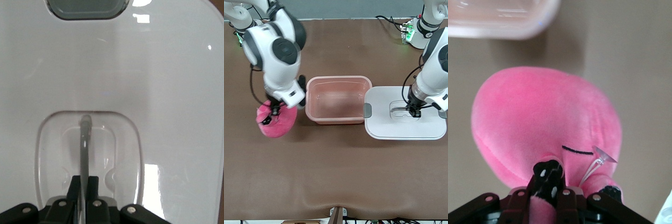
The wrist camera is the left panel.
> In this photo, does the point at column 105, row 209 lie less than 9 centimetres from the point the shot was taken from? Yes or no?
no
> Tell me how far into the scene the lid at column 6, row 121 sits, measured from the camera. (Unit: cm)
~17.2 centimetres
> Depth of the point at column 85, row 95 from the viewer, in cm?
~16.7 centimetres
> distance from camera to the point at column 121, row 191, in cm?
~17.8 centimetres
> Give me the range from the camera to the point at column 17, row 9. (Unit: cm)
~15.9 centimetres
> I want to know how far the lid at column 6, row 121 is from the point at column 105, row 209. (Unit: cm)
~11.6 centimetres
